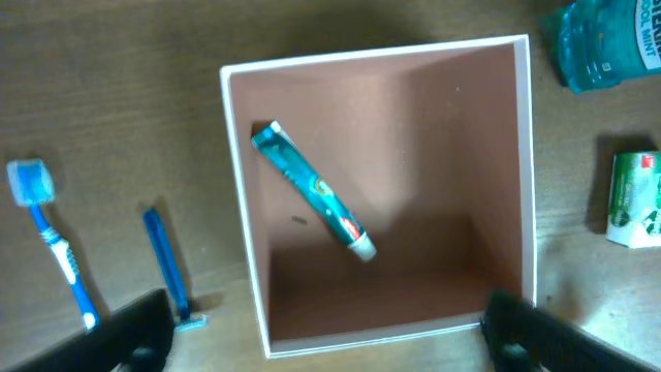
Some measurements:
Scanning the image left to right, which of the teal toothpaste tube or the bottle near x=609, y=37 would the arm reach last?
Answer:
the bottle
If the teal toothpaste tube tows the bottle near x=609, y=37 behind it, which way is the pair heading in the image, left or right?
Answer:
left
